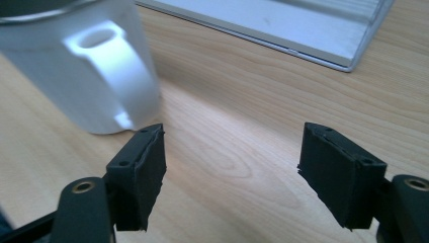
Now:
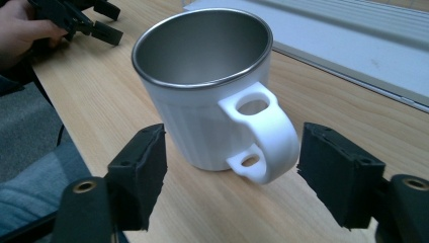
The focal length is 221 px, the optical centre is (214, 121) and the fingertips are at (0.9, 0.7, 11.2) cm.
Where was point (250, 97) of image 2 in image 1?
[99, 34]
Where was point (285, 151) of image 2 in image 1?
[138, 91]
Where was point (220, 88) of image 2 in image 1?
[62, 21]
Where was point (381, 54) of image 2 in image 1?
[272, 12]
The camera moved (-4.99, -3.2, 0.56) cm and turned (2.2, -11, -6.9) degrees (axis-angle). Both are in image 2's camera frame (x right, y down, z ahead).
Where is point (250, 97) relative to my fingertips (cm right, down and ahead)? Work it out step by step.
In image 1: (99, 34)
Lens distortion: small
Without the rotation = (99, 34) rotated by (-2.2, 11, 6.9) degrees = (159, 40)
Disparity in x = 159 − 250 = -91 px
Pixels from centre = 159 − 214 = -55 px
Depth = (focal length × move right − pixels from centre × move ahead) / disparity = (221 × (-4.99) − (-55) × 0.56) / (-91) = (-1102.79 − (-30.8)) / (-91) = -1071.99 / (-91) = 11.8 cm
Right of the camera = (x − centre x) × depth / focal length = (250 − 214) × 11.8 / 221 = 1.9 cm
Down from the camera = (y − centre y) × depth / focal length = (97 − 121) × 11.8 / 221 = -1.3 cm
Offset = (right, down, depth) − fingertips = (1.9, -1.3, 11.8) − (0.9, 0.7, 11.2) = (1.0, -2.0, 0.6) cm
Between the fingers? maybe
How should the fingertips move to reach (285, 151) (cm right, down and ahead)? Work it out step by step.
In image 1: (138, 91)
Lens distortion: small
Without the rotation = (138, 91) rotated by (-2.2, 11, 6.9) degrees = (187, 95)
Disparity in x = 187 − 285 = -98 px
Pixels from centre = 187 − 214 = -27 px
Depth = (focal length × move right − pixels from centre × move ahead) / disparity = (221 × (-4.99) − (-27) × 0.56) / (-98) = (-1102.79 − (-15.12)) / (-98) = -1087.67 / (-98) = 11.1 cm
Right of the camera = (x − centre x) × depth / focal length = (285 − 214) × 11.1 / 221 = 3.6 cm
Down from the camera = (y − centre y) × depth / focal length = (151 − 121) × 11.1 / 221 = 1.5 cm
Offset = (right, down, depth) − fingertips = (3.6, 1.5, 11.1) − (0.9, 0.7, 11.2) = (2.7, 0.8, -0.1) cm
Between the fingers? maybe
